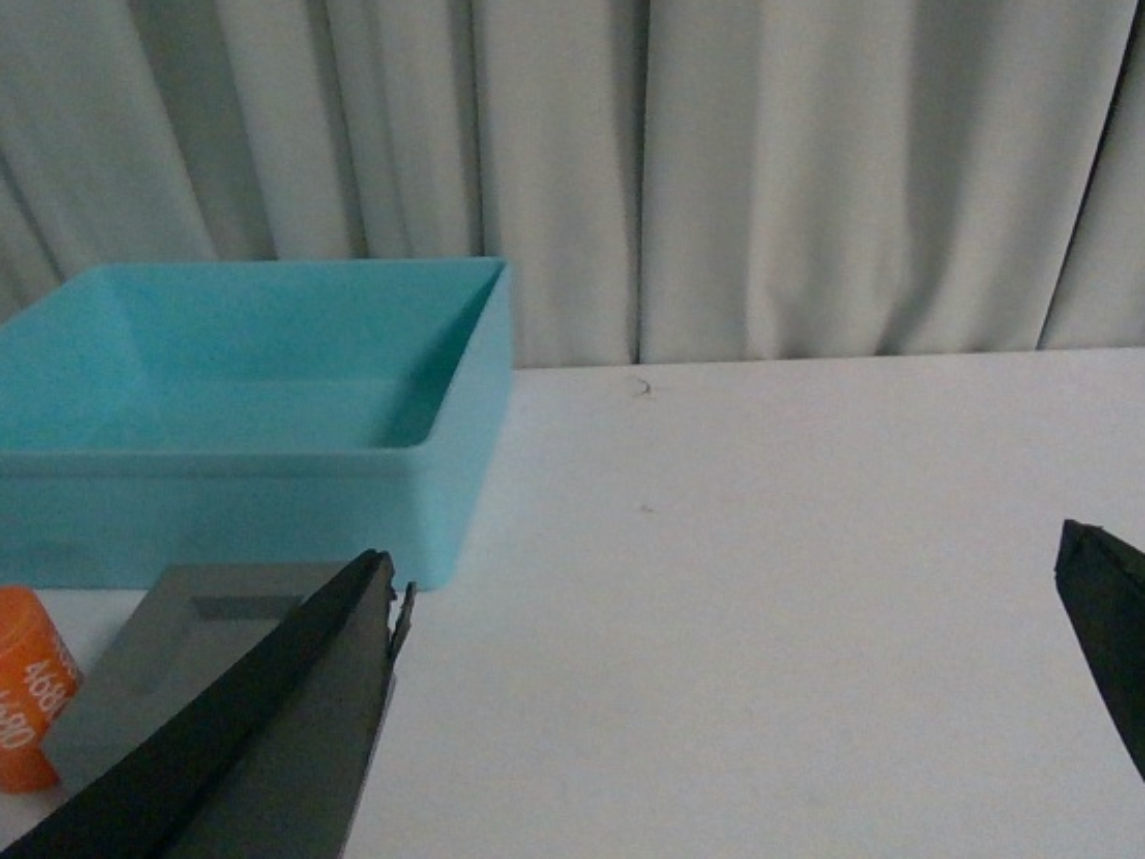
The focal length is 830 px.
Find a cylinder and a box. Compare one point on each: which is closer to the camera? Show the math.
Cylinder: pixel (9, 684), depth ≈ 33.0 cm
Box: pixel (235, 427), depth ≈ 59.4 cm
Depths: 33.0 < 59.4
Answer: cylinder
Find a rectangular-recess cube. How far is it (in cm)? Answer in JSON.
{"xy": [181, 642], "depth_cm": 33.8}
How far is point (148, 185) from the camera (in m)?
0.577
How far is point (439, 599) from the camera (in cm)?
44.8
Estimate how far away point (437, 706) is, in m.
0.390
